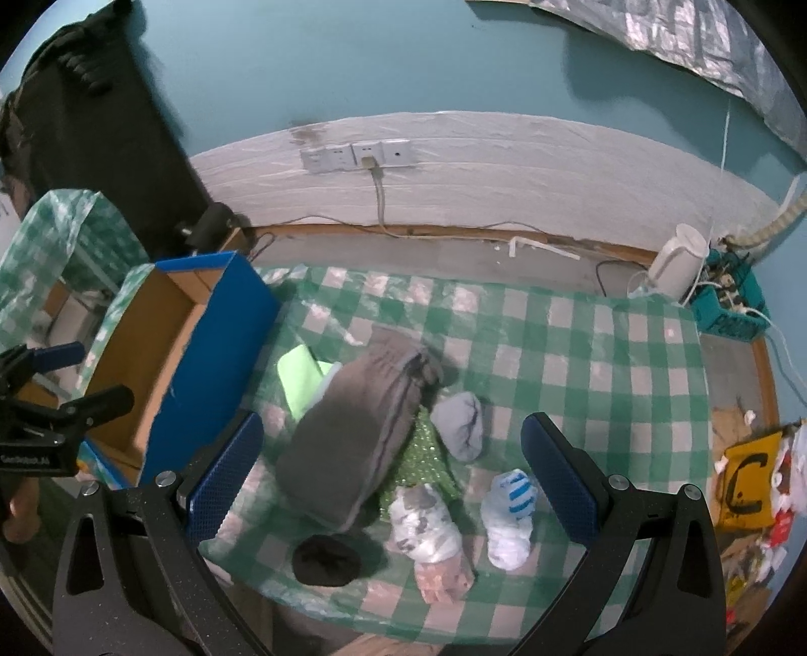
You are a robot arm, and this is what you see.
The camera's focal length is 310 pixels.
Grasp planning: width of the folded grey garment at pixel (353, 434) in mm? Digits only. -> 98
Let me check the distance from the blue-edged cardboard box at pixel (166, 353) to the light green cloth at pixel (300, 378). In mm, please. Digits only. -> 292
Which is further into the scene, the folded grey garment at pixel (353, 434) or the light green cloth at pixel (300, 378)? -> light green cloth
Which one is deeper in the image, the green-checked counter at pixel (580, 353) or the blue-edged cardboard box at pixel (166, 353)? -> blue-edged cardboard box
